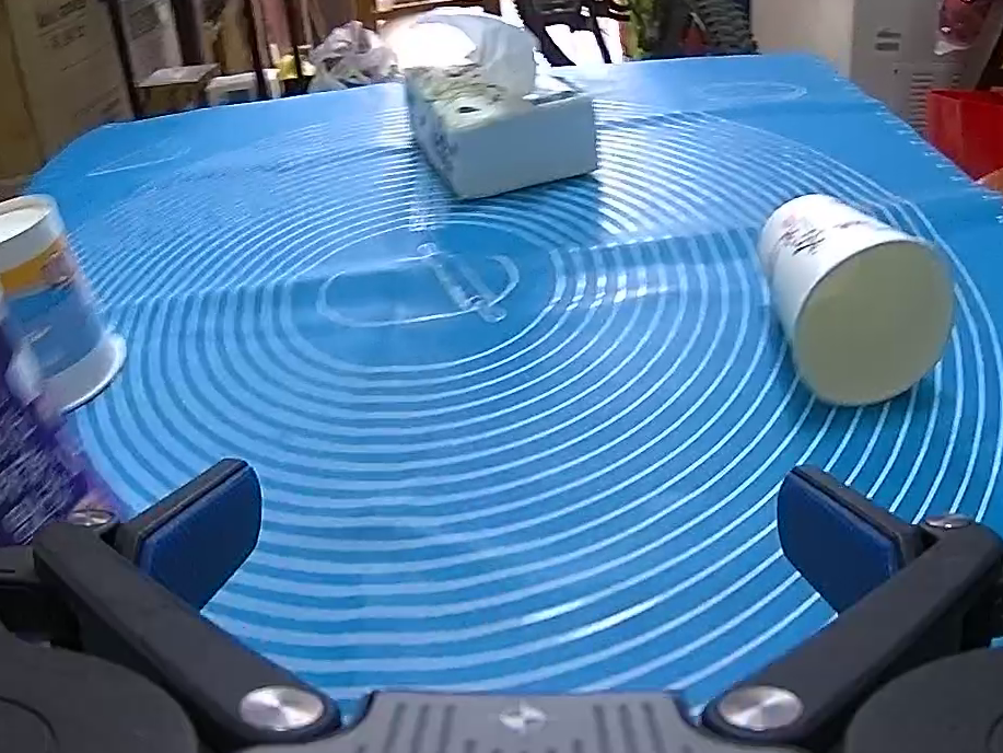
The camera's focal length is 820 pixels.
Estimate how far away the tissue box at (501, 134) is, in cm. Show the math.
Real size ~ 5.9 cm
Edge pixels: (501, 89), (501, 192)
Apparent size = 192 - 89 = 103 px
Depth = focal length * real size / apparent size = 820 * 5.9 / 103 = 47.0 cm
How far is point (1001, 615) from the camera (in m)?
0.082
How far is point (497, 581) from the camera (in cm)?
23.7
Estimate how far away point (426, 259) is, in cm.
41.1
